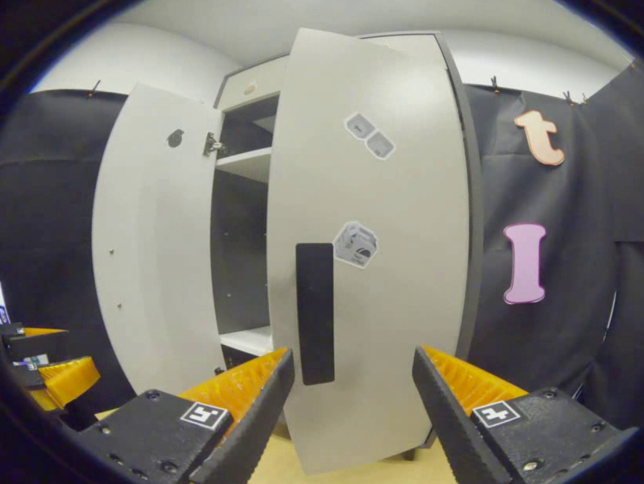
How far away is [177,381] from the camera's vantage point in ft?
1.210

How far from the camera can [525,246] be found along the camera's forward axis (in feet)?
2.127

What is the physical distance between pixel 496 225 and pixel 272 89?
810 mm

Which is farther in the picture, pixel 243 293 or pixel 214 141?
pixel 243 293

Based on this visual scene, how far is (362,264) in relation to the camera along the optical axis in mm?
289

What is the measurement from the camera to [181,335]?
40.8cm

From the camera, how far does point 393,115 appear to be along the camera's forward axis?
28.7 centimetres

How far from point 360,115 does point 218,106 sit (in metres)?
0.400

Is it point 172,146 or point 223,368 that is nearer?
point 172,146

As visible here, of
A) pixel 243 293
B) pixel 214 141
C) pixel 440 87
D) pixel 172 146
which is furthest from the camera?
pixel 243 293

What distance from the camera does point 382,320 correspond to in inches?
11.37

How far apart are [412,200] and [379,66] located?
0.252 metres

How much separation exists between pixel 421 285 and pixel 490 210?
65.3 cm

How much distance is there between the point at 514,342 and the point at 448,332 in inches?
27.18

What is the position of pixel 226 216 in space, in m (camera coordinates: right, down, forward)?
(-0.225, -0.069, 0.556)

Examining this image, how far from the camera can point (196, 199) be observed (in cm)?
46.1

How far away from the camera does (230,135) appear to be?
523 mm

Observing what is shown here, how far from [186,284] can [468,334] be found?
0.499 meters

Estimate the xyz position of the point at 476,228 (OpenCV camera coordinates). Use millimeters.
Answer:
(197, -23, 278)

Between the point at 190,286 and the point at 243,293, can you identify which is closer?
the point at 190,286

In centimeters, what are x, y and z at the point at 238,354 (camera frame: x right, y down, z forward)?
(-21.9, 31.8, 55.4)

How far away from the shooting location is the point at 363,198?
289 millimetres

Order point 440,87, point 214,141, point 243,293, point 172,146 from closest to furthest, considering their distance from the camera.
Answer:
point 440,87
point 172,146
point 214,141
point 243,293
